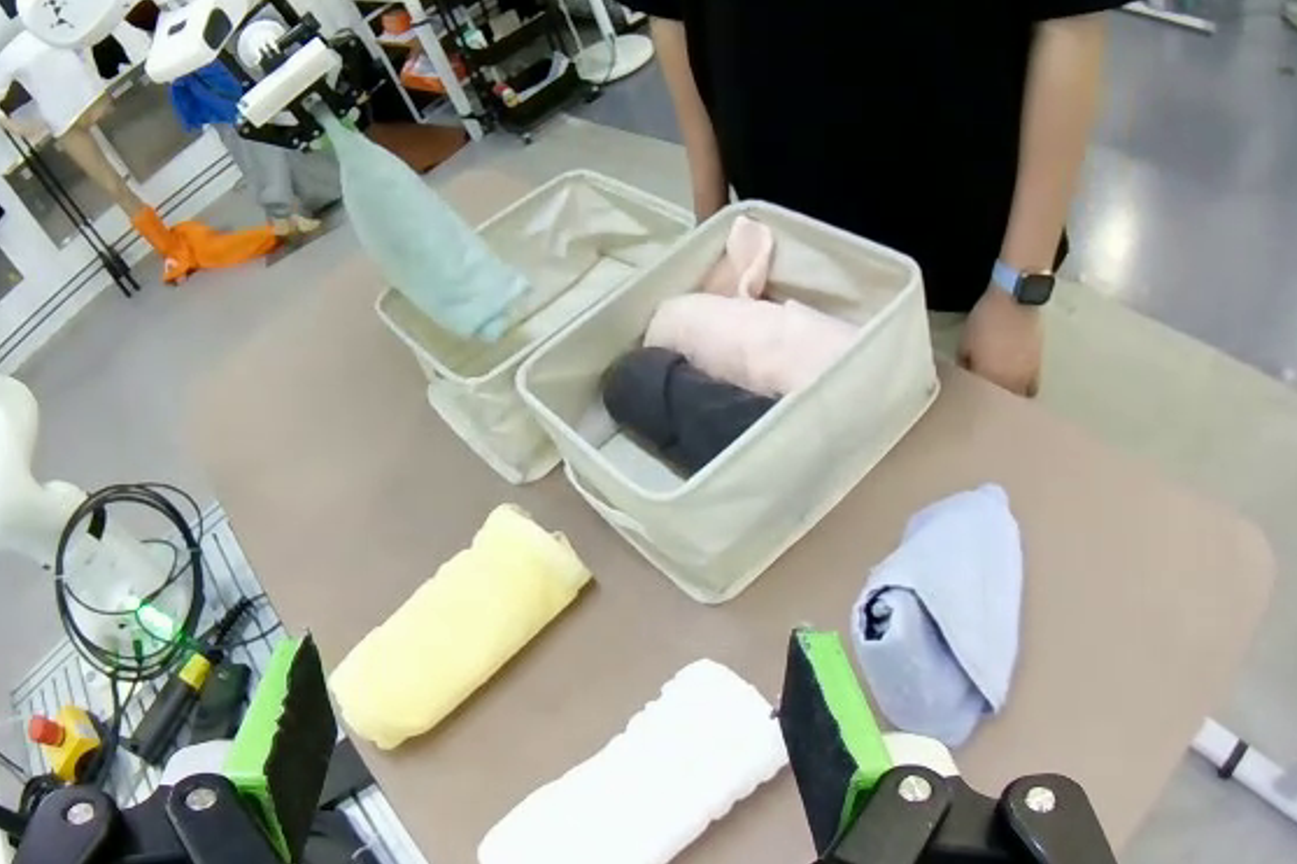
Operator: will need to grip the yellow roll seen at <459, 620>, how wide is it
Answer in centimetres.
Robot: ~9.1 centimetres.
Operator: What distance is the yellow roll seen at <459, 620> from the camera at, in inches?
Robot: ~24.8 inches.
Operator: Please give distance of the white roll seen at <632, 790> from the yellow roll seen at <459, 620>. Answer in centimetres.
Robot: ~19.9 centimetres.
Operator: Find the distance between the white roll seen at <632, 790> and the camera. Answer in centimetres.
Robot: ~49.2 centimetres.
